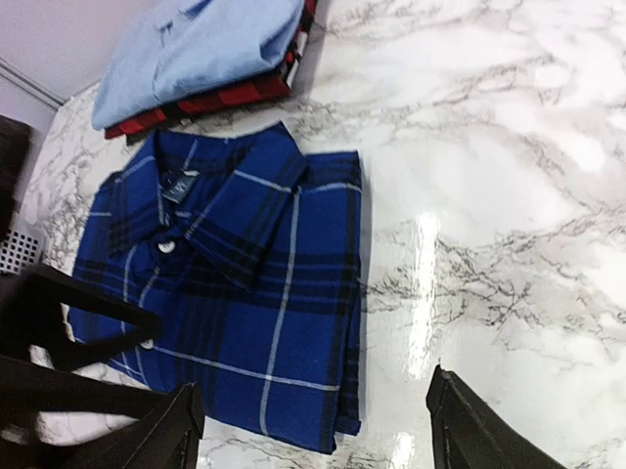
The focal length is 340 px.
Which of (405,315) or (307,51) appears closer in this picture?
(405,315)

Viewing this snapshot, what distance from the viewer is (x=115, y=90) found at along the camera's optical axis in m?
0.33

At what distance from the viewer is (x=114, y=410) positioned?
94 mm

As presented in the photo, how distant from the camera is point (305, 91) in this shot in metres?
0.30

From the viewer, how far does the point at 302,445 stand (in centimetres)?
18.0

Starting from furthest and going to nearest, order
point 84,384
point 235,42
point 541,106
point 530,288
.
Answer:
point 235,42
point 541,106
point 530,288
point 84,384

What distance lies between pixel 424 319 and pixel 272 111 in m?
0.23

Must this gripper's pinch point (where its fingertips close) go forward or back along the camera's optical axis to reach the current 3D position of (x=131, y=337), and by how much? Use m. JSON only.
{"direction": "forward", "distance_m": 0.073}

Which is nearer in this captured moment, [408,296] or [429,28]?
[408,296]

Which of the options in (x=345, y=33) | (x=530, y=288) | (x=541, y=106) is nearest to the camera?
(x=530, y=288)

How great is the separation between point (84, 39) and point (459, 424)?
2.458ft

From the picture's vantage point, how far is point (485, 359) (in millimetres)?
175

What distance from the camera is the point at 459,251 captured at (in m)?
0.20

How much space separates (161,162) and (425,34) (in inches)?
10.57

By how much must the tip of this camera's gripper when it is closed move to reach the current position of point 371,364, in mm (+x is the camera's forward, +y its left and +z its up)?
(110, -41, -34)

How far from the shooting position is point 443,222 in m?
0.21

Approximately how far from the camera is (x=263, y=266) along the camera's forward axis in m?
0.22

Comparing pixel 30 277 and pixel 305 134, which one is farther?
pixel 305 134

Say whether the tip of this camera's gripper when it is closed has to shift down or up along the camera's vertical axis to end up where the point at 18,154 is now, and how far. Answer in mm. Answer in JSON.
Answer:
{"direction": "up", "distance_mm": 82}

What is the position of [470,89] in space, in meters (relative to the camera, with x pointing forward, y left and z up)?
(0.231, -0.133, 0.114)

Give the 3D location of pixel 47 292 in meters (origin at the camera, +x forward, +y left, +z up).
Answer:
(0.140, 0.136, -0.032)

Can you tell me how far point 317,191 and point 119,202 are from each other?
171mm

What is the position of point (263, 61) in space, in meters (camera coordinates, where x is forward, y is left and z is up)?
(0.229, 0.031, 0.128)

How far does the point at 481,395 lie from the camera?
0.17 meters

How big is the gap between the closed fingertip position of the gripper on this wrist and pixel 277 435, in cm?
12.2

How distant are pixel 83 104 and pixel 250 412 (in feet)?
2.23

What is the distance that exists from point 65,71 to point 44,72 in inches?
2.81
